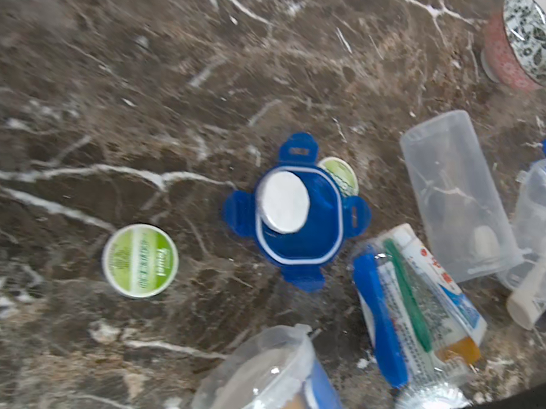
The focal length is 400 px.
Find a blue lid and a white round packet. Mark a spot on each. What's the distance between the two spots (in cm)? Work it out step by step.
Blue lid: at (298, 248), depth ≈ 32.1 cm
White round packet: at (283, 202), depth ≈ 31.0 cm
Gap across the image ≈ 3.6 cm
Depth gap = 32.1 − 31.0 = 1.1 cm
Total distance = √(gap across the image² + depth gap²) = √(3.6² + 1.1²) = 3.8 cm
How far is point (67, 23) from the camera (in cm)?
27.7
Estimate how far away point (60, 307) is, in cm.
24.2
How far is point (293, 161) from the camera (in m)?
0.33
